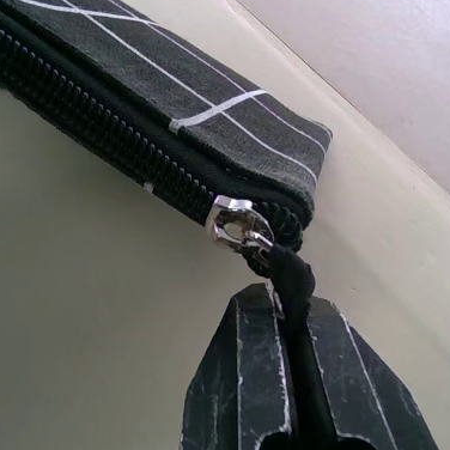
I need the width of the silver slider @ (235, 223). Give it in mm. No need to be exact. 13mm
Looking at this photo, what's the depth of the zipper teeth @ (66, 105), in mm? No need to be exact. 87mm
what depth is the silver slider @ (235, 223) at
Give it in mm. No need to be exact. 89mm
